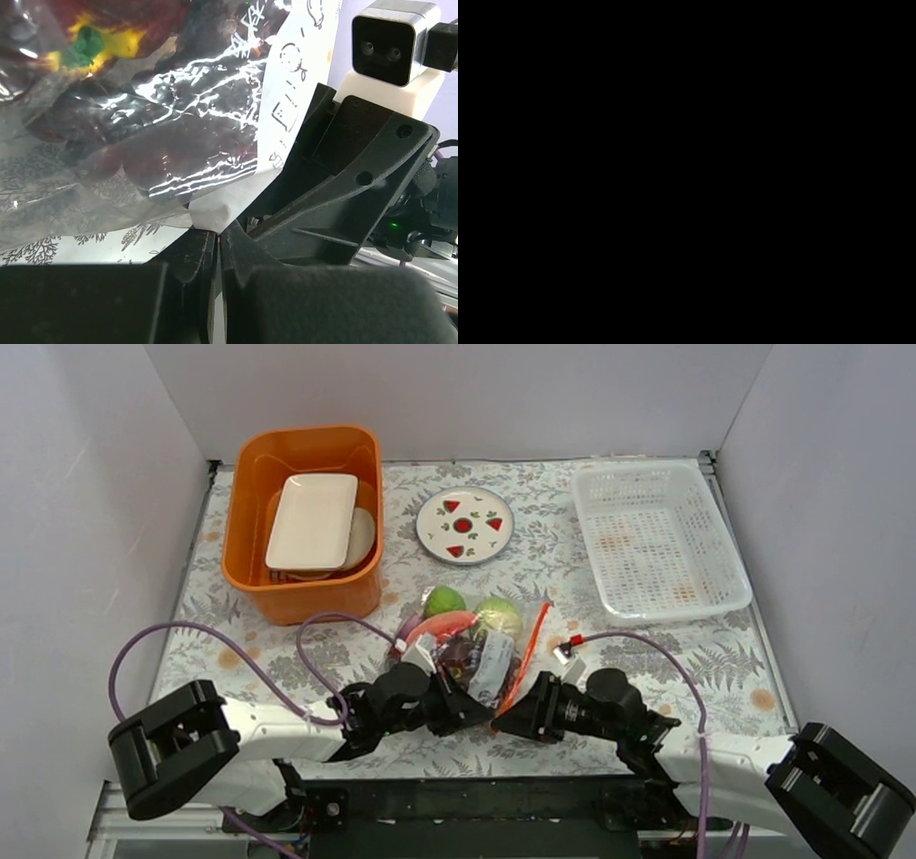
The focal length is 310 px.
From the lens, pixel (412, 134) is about 165 millimeters away.
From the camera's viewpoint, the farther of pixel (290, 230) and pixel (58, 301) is pixel (290, 230).
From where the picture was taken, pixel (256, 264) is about 78 millimeters away.
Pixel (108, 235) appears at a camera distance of 175 millimeters.
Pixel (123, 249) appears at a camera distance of 190 millimeters.
